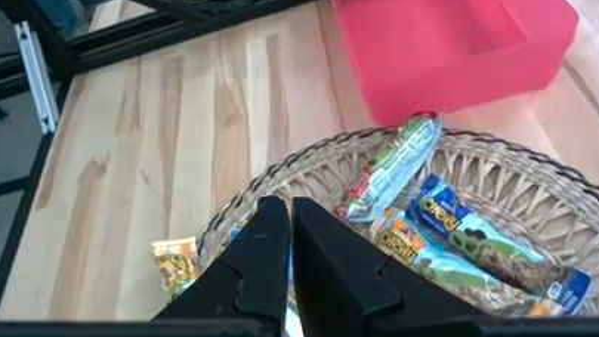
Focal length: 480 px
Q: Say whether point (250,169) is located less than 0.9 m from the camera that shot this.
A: Yes
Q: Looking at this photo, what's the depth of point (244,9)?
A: About 0.633 m
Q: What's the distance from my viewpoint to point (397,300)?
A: About 0.065 m
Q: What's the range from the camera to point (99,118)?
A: About 0.608 m
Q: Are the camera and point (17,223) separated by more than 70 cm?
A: No
